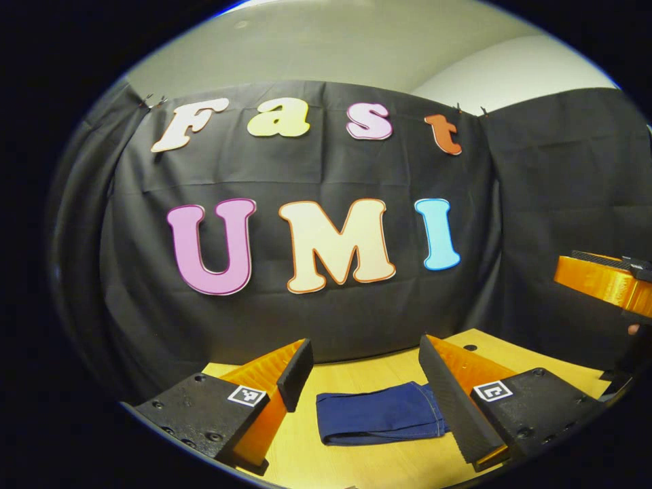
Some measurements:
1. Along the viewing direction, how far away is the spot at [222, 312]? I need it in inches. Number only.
23.1
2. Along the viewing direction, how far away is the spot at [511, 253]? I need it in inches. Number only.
26.8
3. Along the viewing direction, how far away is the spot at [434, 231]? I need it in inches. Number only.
27.0
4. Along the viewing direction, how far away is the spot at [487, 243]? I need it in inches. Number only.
28.7
